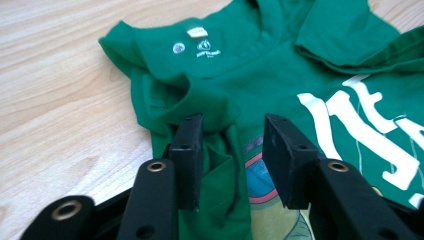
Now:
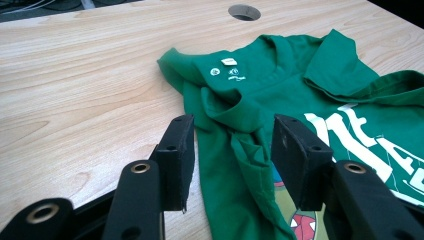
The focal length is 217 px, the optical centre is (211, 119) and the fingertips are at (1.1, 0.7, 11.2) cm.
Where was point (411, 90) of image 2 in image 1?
out of view
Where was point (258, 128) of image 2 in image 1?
[228, 126]
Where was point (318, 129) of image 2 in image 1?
[316, 116]
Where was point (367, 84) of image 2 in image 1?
[384, 46]
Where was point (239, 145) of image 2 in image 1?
[206, 150]
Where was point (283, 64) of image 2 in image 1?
[269, 29]
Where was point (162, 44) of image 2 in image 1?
[113, 17]
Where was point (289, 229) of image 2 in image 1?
out of view
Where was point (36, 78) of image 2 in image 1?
out of view
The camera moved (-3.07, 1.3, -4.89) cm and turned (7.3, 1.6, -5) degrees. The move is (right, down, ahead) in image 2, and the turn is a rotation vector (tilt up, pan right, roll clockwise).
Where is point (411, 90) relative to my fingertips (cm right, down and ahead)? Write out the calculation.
Match in image 1: out of view, so can't triangulate
Estimated depth ≈ 20.7 cm
Right of the camera ≈ 19.3 cm
Down from the camera ≈ -2.8 cm
Offset = (right, down, depth) - fingertips = (19.3, -2.8, 20.7) - (1.1, 0.7, 11.2) = (18.2, -3.5, 9.5) cm
Between the fingers? no
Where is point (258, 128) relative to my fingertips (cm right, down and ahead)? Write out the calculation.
Match in image 1: (228, 126)
Lens distortion: small
Without the rotation = (228, 126) rotated by (-7.3, -1.6, 5) degrees = (220, 155)
Disparity in x = 220 - 258 = -38 px
Pixels from centre = 220 - 211 = 9 px
Depth = (focal length × move right - pixels from centre × move ahead) / disparity = (217 × (-3.07) - 9 × (-4.89)) / (-38) = (-666.19 - (-44.01)) / (-38) = -622.18 / (-38) = 16.4 cm
Right of the camera = (x - centre x) × depth / focal length = (258 - 211) × 16.4 / 217 = 3.6 cm
Down from the camera = (y - centre y) × depth / focal length = (128 - 119) × 16.4 / 217 = 0.7 cm
Offset = (right, down, depth) - fingertips = (3.6, 0.7, 16.4) - (1.1, 0.7, 11.2) = (2.5, 0.0, 5.2) cm
Between the fingers? no
